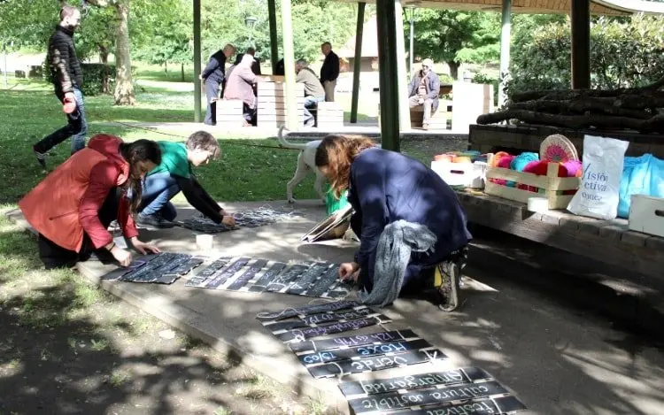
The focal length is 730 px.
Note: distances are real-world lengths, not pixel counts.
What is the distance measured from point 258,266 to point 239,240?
2.88ft

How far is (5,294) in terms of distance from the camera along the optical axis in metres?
4.74

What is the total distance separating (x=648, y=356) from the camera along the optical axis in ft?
12.6

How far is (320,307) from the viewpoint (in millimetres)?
4340

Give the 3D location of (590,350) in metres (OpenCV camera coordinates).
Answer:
(1.37, 0.76, 3.87)

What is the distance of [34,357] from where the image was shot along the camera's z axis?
150 inches

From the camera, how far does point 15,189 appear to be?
805cm

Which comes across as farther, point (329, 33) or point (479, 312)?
point (329, 33)

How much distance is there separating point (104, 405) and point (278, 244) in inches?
111

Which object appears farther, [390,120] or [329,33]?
[329,33]

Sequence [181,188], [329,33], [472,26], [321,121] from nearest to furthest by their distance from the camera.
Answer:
[181,188] < [321,121] < [472,26] < [329,33]

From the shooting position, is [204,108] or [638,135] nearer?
[638,135]

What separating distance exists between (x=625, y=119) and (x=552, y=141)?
0.76 m

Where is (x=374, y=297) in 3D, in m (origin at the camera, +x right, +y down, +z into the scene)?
(0.26, 0.54, 4.38)

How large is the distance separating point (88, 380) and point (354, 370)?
4.27ft

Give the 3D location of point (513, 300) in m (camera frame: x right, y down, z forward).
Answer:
(1.17, 0.60, 4.71)

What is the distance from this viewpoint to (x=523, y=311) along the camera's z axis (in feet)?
14.7

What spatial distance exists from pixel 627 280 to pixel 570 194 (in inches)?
51.2

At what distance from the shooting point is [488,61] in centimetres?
4484

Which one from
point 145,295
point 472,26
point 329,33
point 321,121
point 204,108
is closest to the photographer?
point 145,295

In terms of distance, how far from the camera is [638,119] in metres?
5.11

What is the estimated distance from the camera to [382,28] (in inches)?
241

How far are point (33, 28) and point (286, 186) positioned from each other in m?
28.6
